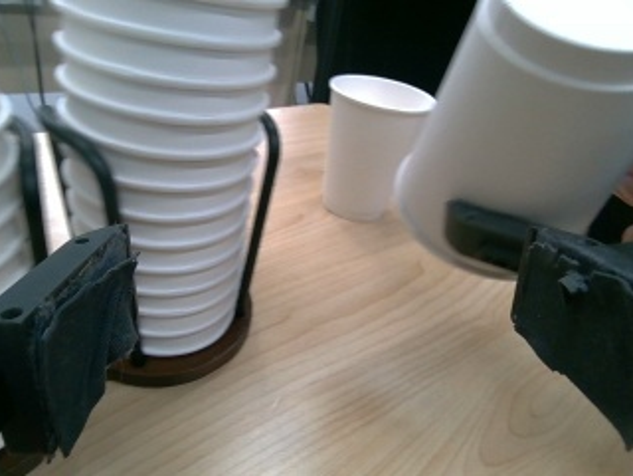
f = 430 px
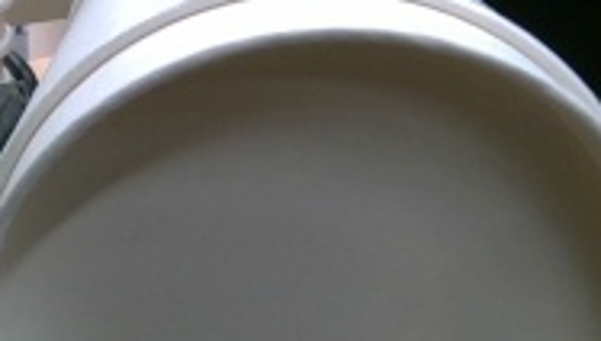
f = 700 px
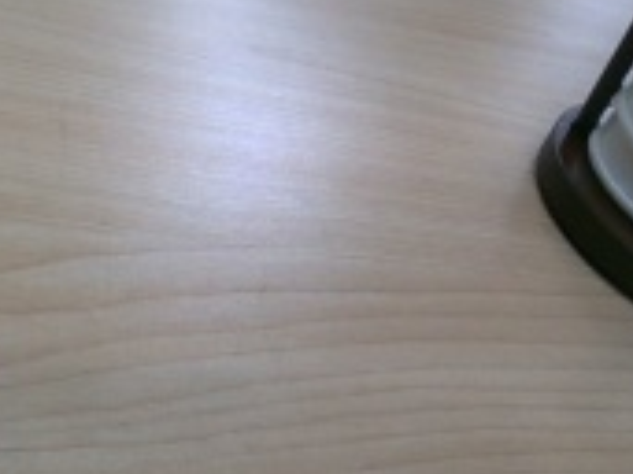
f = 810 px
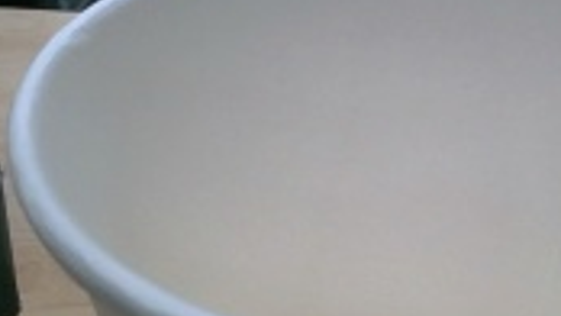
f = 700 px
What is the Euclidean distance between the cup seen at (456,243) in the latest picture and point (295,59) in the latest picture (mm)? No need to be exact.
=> Around 46 mm.
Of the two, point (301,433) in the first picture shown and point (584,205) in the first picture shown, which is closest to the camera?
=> Point (584,205) in the first picture shown.
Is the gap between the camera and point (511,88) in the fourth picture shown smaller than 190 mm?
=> Yes.
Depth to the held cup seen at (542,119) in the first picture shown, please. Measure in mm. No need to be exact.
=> Around 147 mm.
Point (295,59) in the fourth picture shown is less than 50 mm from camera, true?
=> No.
